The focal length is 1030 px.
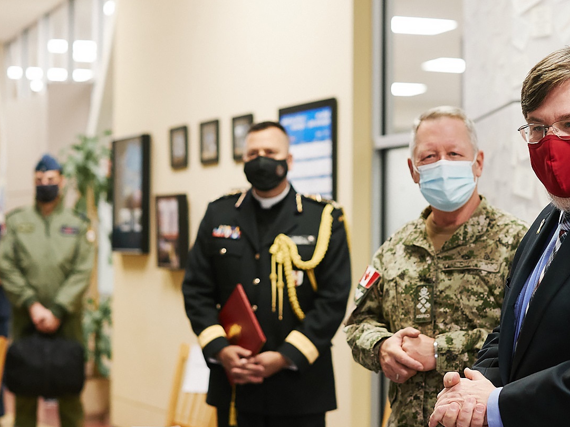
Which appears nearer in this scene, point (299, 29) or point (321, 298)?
point (321, 298)

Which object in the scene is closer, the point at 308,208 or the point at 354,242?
the point at 308,208

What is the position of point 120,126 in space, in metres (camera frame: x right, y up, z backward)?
(-1.33, 0.70, -8.38)

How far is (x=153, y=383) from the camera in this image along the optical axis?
757 centimetres

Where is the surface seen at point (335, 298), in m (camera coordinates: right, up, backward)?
(0.18, -0.30, -3.63)

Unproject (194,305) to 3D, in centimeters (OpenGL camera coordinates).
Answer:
(-33, -33, -371)

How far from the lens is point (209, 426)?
510 centimetres

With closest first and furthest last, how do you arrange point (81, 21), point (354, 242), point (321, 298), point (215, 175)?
1. point (321, 298)
2. point (354, 242)
3. point (215, 175)
4. point (81, 21)

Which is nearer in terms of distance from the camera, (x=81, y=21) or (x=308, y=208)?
(x=308, y=208)

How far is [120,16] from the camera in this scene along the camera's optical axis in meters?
8.35

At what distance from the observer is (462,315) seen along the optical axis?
275 centimetres

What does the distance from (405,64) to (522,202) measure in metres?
1.71

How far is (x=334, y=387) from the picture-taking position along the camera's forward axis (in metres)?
3.63

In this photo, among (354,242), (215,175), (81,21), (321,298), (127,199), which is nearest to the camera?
(321,298)

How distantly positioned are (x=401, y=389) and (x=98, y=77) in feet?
25.5

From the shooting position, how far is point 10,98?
1374 cm

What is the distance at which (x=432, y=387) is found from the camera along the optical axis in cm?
274

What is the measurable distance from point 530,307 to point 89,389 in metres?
7.47

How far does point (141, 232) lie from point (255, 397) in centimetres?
443

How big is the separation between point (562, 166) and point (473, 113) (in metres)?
2.73

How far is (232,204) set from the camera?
12.4ft

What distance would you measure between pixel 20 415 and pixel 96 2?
5.38 metres

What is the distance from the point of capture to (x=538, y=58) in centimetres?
383
